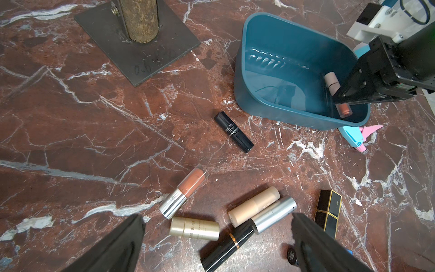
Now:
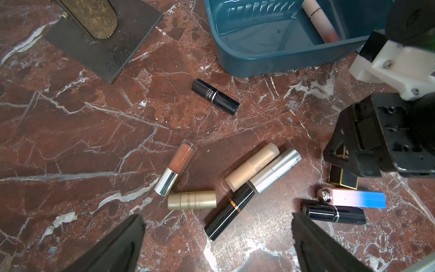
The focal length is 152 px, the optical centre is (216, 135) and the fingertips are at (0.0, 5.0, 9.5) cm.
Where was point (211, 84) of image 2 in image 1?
[231, 119]
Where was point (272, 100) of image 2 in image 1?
[278, 148]
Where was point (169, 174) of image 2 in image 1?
[178, 195]
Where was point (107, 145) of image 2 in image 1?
[113, 148]
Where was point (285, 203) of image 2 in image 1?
[275, 246]
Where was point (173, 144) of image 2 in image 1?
[184, 165]
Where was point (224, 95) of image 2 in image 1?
[242, 133]
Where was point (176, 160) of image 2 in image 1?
[188, 183]
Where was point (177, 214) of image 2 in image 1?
[173, 240]
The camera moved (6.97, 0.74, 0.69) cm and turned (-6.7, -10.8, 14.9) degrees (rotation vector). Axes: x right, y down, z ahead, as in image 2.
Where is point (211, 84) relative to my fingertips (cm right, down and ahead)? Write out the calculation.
In image 1: (231, 119)
Lens distortion: small
Corrected for the turn = (231, 119) rotated by (6.7, 10.8, -14.9) degrees = (254, 93)
Parallax in x = 254 - 211 = 43 px
Pixels from centre = 254 - 216 = 38 px
Depth = (focal length * move right - pixels from centre * move ahead) / parallax = (152 * 6.97 - 38 * 0.69) / 43 = (1059.44 - 26.22) / 43 = 1033.22 / 43 = 24.0 cm
Right of the camera ~ -0.8 cm
Down from the camera ~ -7.4 cm
From the fingertips = (right, down, depth) - fingertips = (-0.8, -7.4, 24.0) - (0.0, 5.0, 9.5) = (-0.8, -12.4, 14.5) cm
Would closing now pinch that exact spot? no
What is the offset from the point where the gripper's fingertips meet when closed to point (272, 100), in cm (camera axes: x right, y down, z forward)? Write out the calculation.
In image 1: (278, 148)
Lens distortion: small
Corrected for the turn = (278, 148) rotated by (6.7, 10.8, -14.9) degrees = (314, 109)
Parallax in x = 314 - 272 = 42 px
Pixels from centre = 314 - 216 = 98 px
Depth = (focal length * move right - pixels from centre * move ahead) / parallax = (152 * 6.97 - 98 * 0.69) / 42 = (1059.44 - 67.62) / 42 = 991.82 / 42 = 23.6 cm
Right of the camera ~ 8.8 cm
Down from the camera ~ -5.0 cm
From the fingertips = (right, down, depth) - fingertips = (8.8, -5.0, 23.6) - (0.0, 5.0, 9.5) = (8.8, -10.0, 14.1) cm
Would closing now pinch that exact spot? no
